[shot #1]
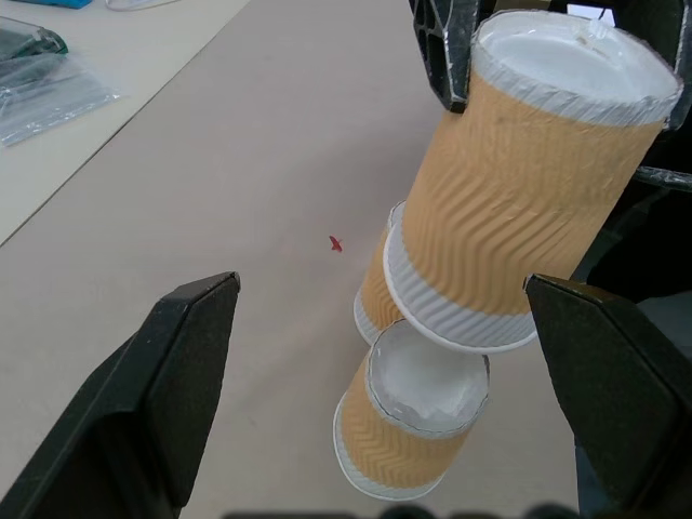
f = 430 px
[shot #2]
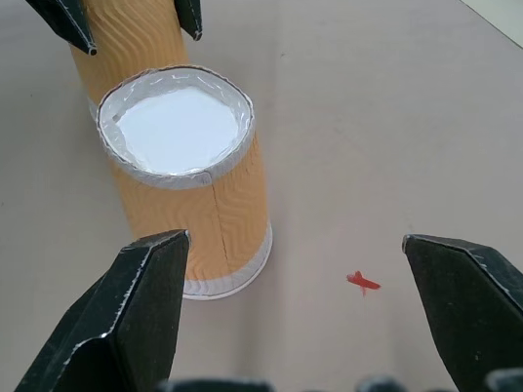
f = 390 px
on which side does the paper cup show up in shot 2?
Left
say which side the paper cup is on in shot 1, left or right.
Right
